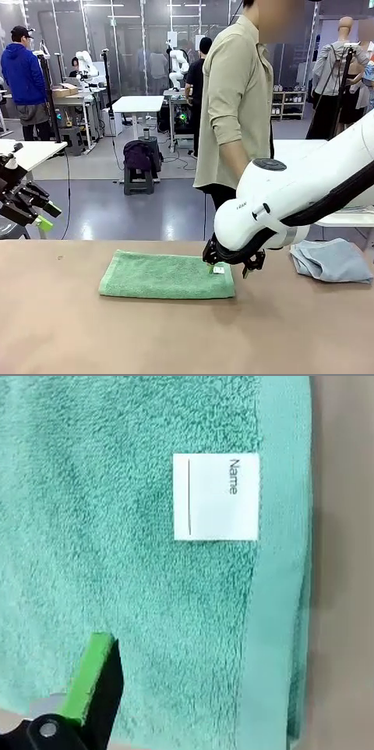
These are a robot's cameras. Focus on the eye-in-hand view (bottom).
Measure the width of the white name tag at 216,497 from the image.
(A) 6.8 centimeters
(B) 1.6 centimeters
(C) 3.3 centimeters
(C)
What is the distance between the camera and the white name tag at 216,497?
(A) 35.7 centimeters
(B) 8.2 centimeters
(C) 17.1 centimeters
(C)
